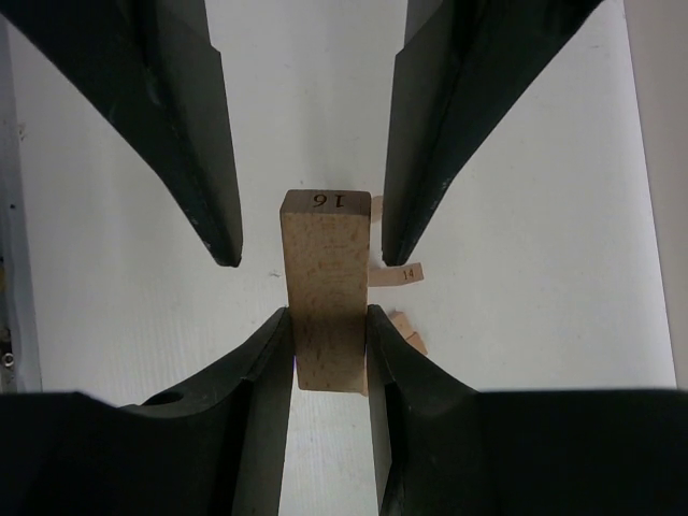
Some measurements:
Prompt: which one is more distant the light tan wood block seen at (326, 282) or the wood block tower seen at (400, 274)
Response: wood block tower

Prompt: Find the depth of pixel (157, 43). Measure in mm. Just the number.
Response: 63

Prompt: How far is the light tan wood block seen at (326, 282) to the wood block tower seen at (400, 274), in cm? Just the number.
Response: 21.2

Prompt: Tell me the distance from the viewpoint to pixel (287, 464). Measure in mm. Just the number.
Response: 366

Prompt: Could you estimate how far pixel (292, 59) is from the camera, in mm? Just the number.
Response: 396

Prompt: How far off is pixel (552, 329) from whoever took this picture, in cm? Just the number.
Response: 48.2

